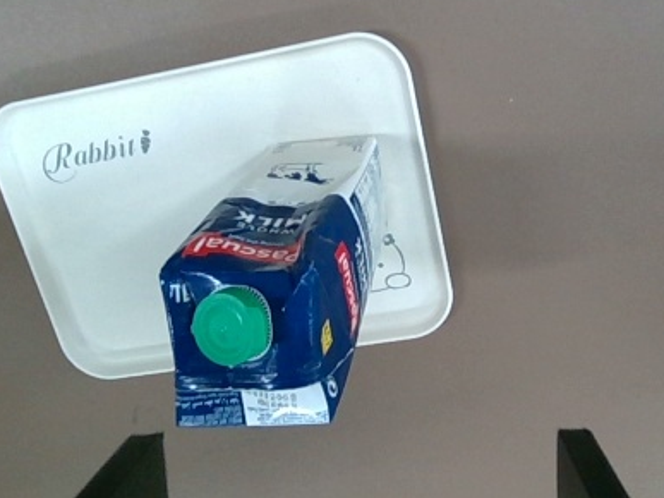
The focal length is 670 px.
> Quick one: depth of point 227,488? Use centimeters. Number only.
58.0
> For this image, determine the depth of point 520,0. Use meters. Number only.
0.395
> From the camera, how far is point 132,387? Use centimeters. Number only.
55.4
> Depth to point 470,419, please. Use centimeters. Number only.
51.5
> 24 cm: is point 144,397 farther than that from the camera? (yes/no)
yes
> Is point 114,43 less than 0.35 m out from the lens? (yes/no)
no
